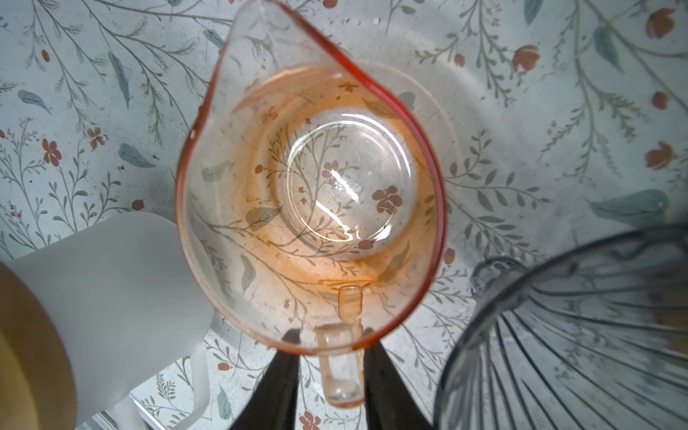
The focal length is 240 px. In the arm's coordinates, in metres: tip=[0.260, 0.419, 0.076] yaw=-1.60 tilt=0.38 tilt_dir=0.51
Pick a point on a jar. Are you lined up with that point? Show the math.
Jar: at (93, 290)
Going straight down, the gripper lands at: (349, 277)
Gap right in the picture ≈ -0.110 m
Gap up in the picture ≈ 0.014 m (measured in the arm's xy plane; from this camera angle, the point appears below the landing spot)
Picture right, in the arm's axes = (cos(yaw), sin(yaw)) = (cos(-1.60), sin(-1.60)) = (-0.029, -1.000)
Picture up, in the arm's axes = (-sin(yaw), cos(yaw)) = (1.000, -0.029)
Move = gap right × picture right + gap up × picture up = -0.110 × (-0.029, -1.000) + 0.014 × (1.000, -0.029) = (0.017, 0.110) m
New position = tip + move = (0.260, 0.419) + (0.017, 0.110) = (0.277, 0.529) m
Length of the move = √(0.017² + 0.110²) = 0.111 m
Lined up (within 0.02 m)? 0.111 ≥ 0.02, so no
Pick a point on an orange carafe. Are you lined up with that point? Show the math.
Orange carafe: at (309, 167)
Going straight down, the gripper lands at: (349, 277)
Gap right in the picture ≈ -0.026 m
Gap up in the picture ≈ 0.066 m
Picture right, in the arm's axes = (cos(yaw), sin(yaw)) = (cos(-1.60), sin(-1.60)) = (-0.029, -1.000)
Picture up, in the arm's axes = (-sin(yaw), cos(yaw)) = (1.000, -0.029)
Move = gap right × picture right + gap up × picture up = -0.026 × (-0.029, -1.000) + 0.066 × (1.000, -0.029) = (0.067, 0.024) m
New position = tip + move = (0.260, 0.419) + (0.067, 0.024) = (0.327, 0.443) m
Length of the move = √(0.067² + 0.024²) = 0.071 m
Lined up (within 0.02 m)? 0.071 ≥ 0.02, so no
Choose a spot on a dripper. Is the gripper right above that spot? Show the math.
Dripper: at (558, 335)
Going straight down, the gripper lands at: (349, 277)
Gap right in the picture ≈ 0.121 m
Gap up in the picture ≈ -0.023 m
Picture right, in the arm's axes = (cos(yaw), sin(yaw)) = (cos(-1.60), sin(-1.60)) = (-0.029, -1.000)
Picture up, in the arm's axes = (-sin(yaw), cos(yaw)) = (1.000, -0.029)
Move = gap right × picture right + gap up × picture up = 0.121 × (-0.029, -1.000) + (-0.023) × (1.000, -0.029) = (-0.027, -0.120) m
New position = tip + move = (0.260, 0.419) + (-0.027, -0.120) = (0.233, 0.299) m
Length of the move = √((-0.027)² + (-0.120)²) = 0.123 m
Lined up (within 0.02 m)? 0.123 ≥ 0.02, so no
